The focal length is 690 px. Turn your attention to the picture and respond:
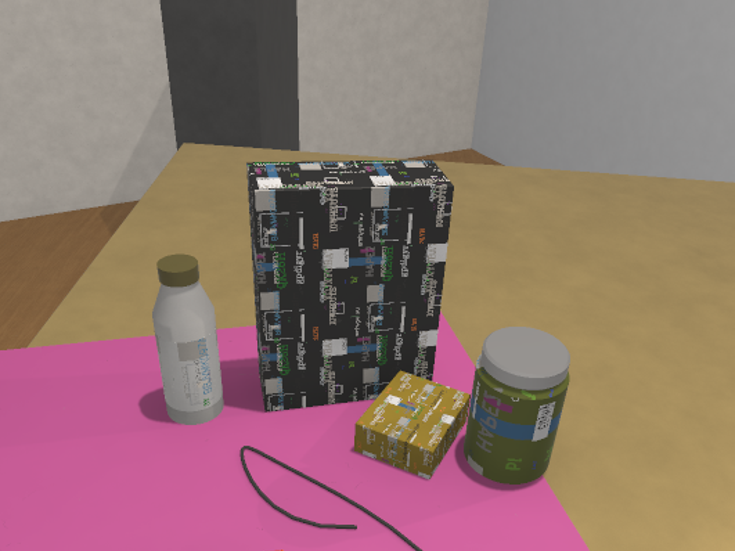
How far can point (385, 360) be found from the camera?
0.620m

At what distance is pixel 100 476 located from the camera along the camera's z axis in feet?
1.799

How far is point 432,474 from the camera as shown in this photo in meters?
0.553

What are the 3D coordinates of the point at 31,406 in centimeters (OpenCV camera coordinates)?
(-28.6, 11.4, 61.9)

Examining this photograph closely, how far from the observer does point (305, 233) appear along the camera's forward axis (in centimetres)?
54.3

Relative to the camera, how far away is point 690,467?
570 millimetres

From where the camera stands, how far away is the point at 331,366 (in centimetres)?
61.0

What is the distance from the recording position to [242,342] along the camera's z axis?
0.713 m

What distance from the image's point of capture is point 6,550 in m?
0.487

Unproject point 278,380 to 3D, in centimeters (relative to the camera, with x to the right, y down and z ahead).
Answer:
(-7.6, 9.1, 60.5)

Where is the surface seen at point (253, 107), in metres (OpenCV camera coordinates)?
(-0.245, -0.368, 1.600)

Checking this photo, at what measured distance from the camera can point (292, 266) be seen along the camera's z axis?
1.819 feet
